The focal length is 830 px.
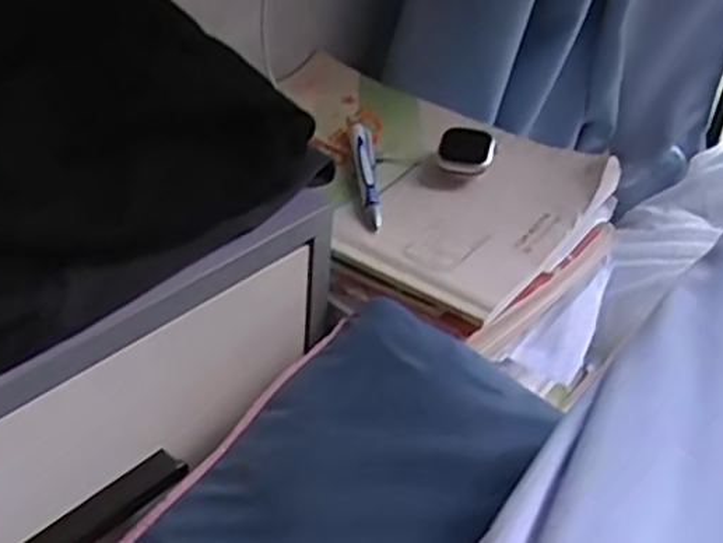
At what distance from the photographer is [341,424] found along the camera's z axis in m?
0.446

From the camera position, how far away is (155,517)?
17.25 inches

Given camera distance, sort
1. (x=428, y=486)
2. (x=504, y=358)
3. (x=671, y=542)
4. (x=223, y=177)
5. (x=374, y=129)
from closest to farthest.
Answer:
(x=671, y=542)
(x=428, y=486)
(x=223, y=177)
(x=504, y=358)
(x=374, y=129)

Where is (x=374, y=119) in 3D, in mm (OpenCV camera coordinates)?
(10, -126, 686)

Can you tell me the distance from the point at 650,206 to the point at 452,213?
0.348 m

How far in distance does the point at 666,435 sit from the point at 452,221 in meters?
0.257

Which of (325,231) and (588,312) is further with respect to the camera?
(588,312)

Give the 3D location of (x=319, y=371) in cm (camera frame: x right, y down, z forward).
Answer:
(-2.4, 5.8, 48.2)

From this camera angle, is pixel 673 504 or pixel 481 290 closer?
pixel 673 504

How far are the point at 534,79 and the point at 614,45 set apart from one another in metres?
0.120

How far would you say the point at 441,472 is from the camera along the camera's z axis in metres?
0.423

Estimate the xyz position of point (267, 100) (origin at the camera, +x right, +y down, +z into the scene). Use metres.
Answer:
(-0.056, -0.102, 0.494)

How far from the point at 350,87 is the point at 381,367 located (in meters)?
0.350

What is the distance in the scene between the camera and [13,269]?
386 mm

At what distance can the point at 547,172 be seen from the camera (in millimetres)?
653

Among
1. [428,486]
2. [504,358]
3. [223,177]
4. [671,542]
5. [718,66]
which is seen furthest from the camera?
[718,66]

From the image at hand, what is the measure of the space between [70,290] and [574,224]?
349 mm

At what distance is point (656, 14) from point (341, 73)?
33.7 centimetres

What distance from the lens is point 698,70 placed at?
0.882 m

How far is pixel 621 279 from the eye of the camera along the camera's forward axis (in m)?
0.790

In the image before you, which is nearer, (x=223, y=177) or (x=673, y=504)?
(x=673, y=504)

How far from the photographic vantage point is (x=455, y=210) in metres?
0.614

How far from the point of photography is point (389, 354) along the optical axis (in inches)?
18.65
